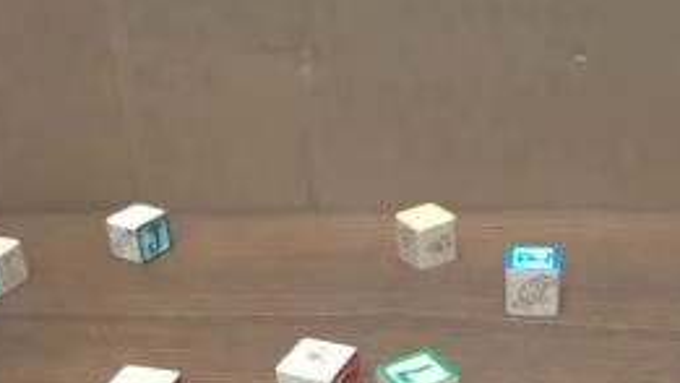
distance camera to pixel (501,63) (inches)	22.9
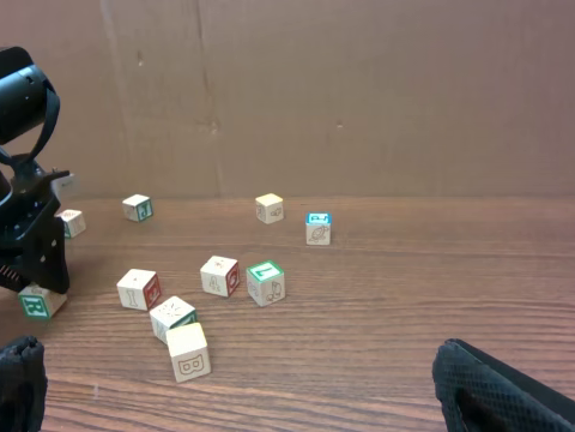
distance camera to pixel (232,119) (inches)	23.0
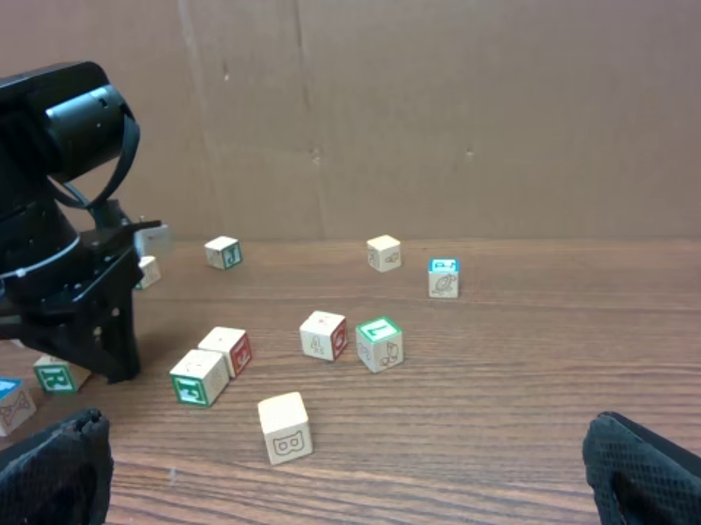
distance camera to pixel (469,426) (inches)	13.0
